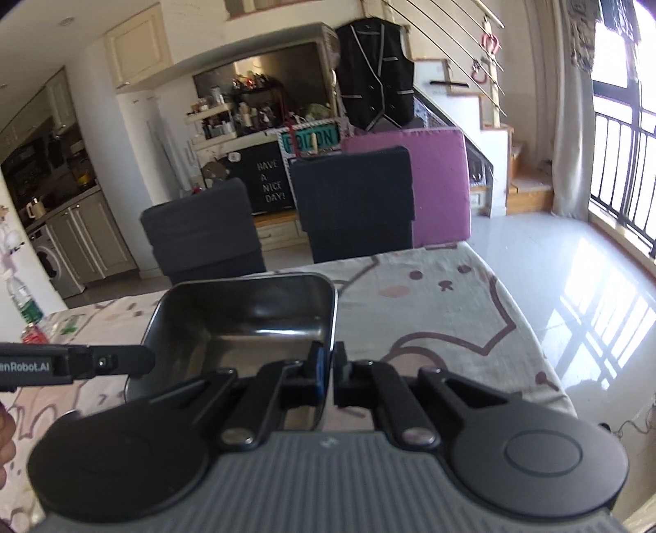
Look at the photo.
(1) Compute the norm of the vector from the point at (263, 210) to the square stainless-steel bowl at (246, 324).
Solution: Roughly 203 cm.
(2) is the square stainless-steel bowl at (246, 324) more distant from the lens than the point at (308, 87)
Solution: No
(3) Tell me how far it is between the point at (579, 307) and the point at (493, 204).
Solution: Just about 109 cm.
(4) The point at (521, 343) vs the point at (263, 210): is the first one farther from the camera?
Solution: No
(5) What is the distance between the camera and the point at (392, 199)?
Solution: Maybe 93 cm.
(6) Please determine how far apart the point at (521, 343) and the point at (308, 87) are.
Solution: That's roughly 224 cm.
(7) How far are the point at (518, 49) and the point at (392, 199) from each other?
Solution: 229 cm
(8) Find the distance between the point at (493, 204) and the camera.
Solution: Close to 203 cm.
